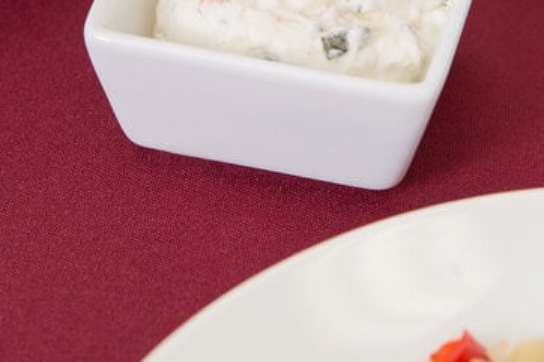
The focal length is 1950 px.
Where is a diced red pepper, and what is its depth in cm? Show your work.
Position in the image: (460, 352)
Edges: (430, 358), (486, 349)
Size in pixels = √((486 − 430)² + (358 − 349)²) = 57 px
True size ≈ 1.0 cm
Depth = focal length × true size ÷ size in pixels = 1950 × 1.0 ÷ 57 = 34.2 cm
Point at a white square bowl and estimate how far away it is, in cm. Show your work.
Position in the image: (256, 86)
Edges: (87, 20), (448, 71)
Size in pixels = √((448 − 87)² + (71 − 20)²) = 365 px
True size ≈ 7.3 cm
Depth = focal length × true size ÷ size in pixels = 1950 × 7.3 ÷ 365 = 39.0 cm
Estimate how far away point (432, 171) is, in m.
0.409
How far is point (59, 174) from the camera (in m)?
0.409
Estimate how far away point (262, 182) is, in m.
0.406
